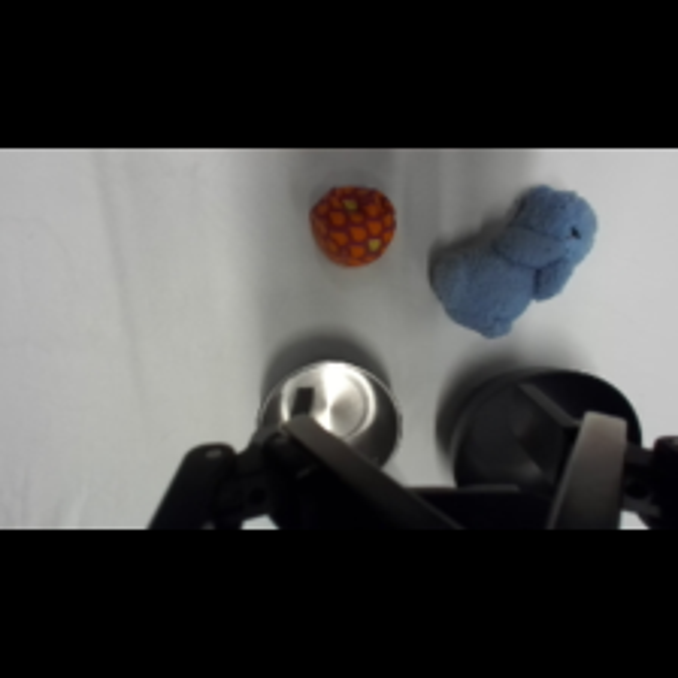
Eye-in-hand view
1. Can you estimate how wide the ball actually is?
Edge to edge, the ball spans 6.5 cm.
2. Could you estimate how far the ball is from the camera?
Along the camera's viewing axis, the ball is 28.8 cm out.
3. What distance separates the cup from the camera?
From the lens, the cup is about 37.7 cm away.
